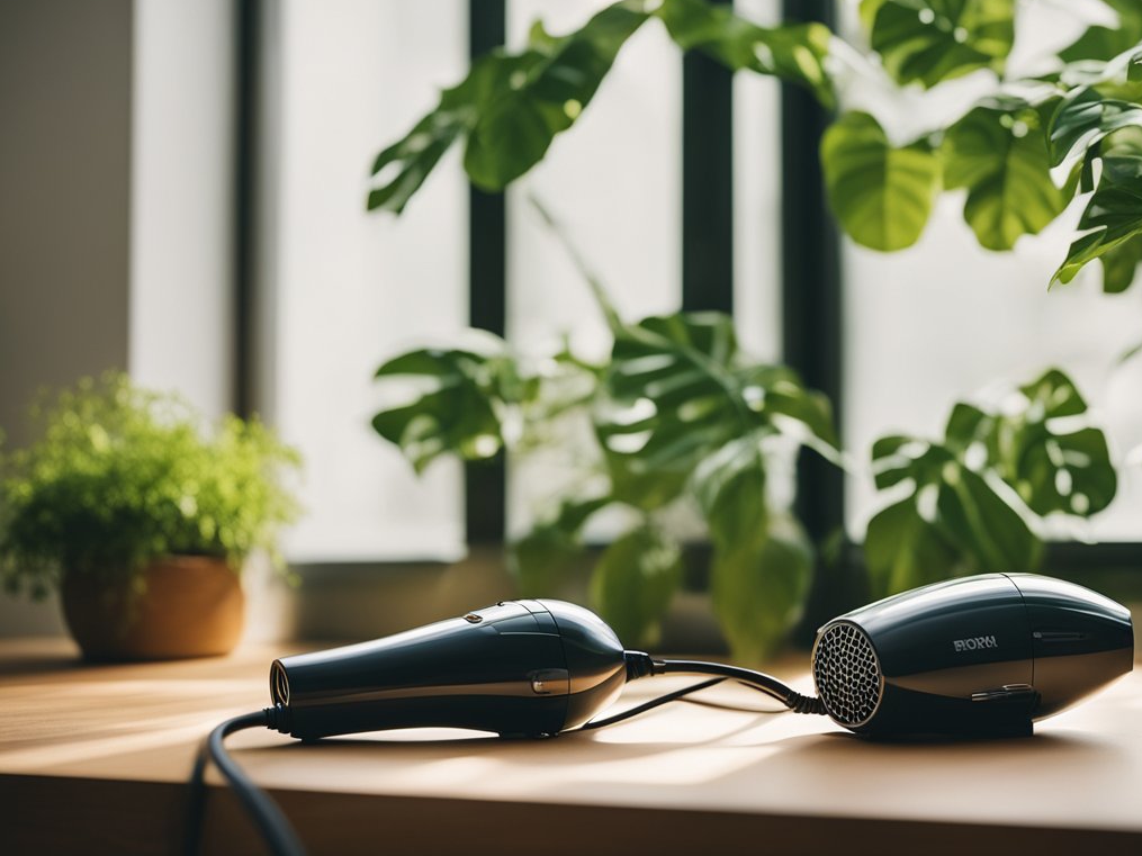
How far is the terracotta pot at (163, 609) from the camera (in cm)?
142.2
